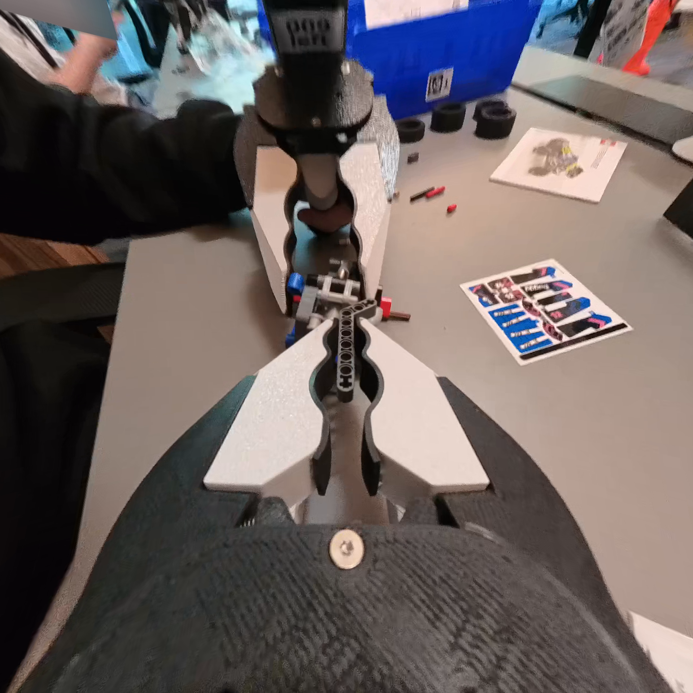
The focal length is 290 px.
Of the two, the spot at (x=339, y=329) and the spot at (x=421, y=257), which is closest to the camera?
The spot at (x=339, y=329)

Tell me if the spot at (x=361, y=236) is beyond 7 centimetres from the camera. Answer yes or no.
Yes

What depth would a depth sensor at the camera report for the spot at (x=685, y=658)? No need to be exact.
Roughly 11 centimetres

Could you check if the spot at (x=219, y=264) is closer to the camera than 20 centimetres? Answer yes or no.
No

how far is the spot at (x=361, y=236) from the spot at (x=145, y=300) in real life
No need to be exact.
Roughly 20 centimetres

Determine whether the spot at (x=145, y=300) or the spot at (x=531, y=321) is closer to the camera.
The spot at (x=531, y=321)

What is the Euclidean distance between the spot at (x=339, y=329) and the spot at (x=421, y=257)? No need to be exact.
Roughly 16 centimetres

